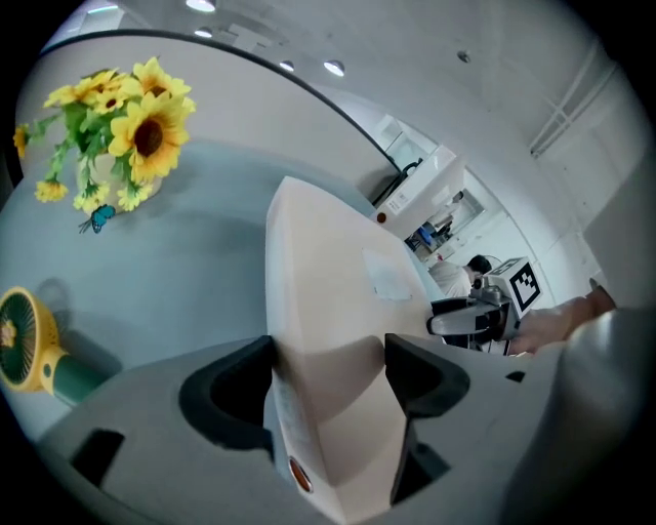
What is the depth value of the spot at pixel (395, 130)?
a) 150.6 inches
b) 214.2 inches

a

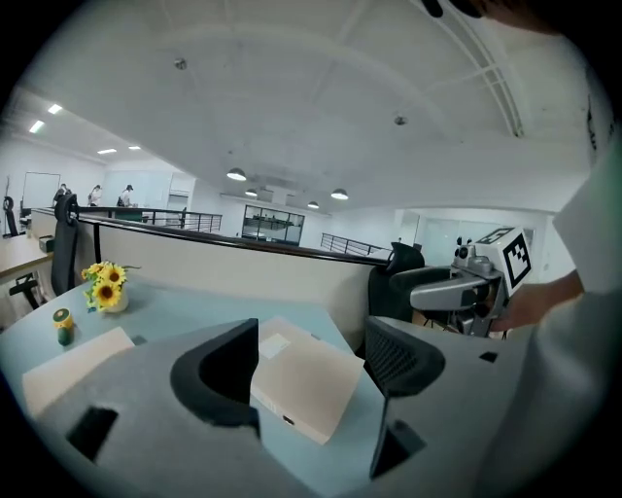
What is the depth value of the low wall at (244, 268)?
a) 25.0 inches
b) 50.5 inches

a

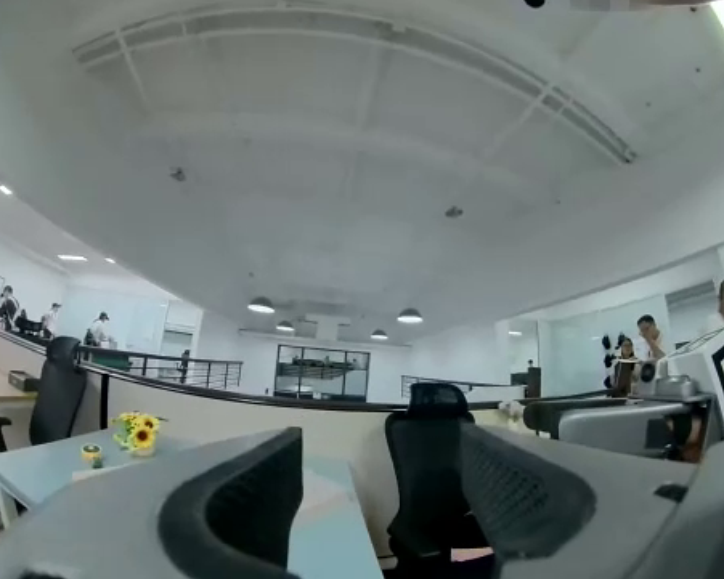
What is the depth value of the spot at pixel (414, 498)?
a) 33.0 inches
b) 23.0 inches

a

